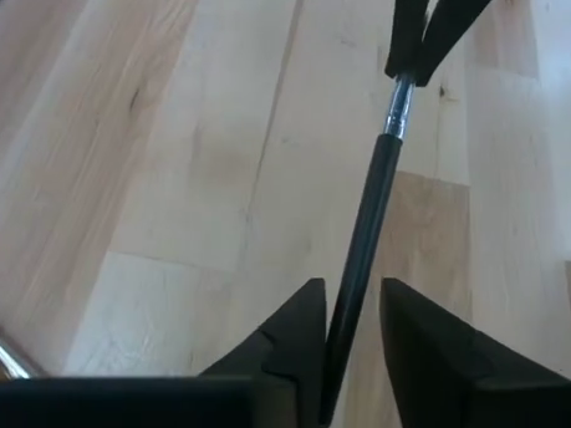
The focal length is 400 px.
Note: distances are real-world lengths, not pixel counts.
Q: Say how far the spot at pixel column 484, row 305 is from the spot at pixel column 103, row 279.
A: 13.7 cm
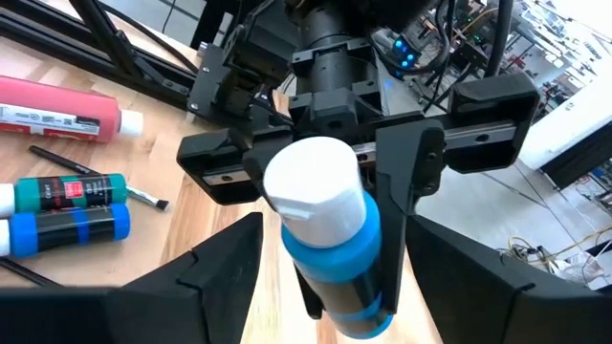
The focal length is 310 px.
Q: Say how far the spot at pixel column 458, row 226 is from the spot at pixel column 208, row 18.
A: 248.1 cm
